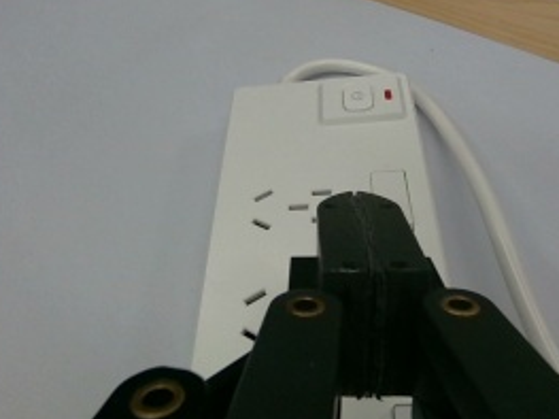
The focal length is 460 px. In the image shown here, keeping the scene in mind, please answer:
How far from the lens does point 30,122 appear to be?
0.923 ft

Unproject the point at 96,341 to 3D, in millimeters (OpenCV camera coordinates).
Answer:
(-72, 52, 189)

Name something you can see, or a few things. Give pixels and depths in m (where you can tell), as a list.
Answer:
- square switch (356, 98): 0.206 m
- white cord (483, 196)

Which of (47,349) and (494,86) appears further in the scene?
(494,86)

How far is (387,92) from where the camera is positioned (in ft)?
0.68

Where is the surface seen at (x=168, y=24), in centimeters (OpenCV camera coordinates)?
(-7.6, -12.8, 32.3)

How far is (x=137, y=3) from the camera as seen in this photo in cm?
34.9

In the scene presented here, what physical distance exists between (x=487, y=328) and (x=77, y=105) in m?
0.28

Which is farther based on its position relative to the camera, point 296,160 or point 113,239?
point 113,239

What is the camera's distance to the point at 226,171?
0.645 feet

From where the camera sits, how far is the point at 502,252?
157 mm

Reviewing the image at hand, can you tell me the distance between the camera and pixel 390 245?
0.277 ft

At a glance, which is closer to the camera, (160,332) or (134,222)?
(160,332)

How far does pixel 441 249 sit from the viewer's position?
15.7cm

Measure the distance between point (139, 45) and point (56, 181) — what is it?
0.12 m

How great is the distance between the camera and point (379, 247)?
8.4cm

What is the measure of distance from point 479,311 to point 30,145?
26.6 cm

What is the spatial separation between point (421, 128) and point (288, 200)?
0.295 ft
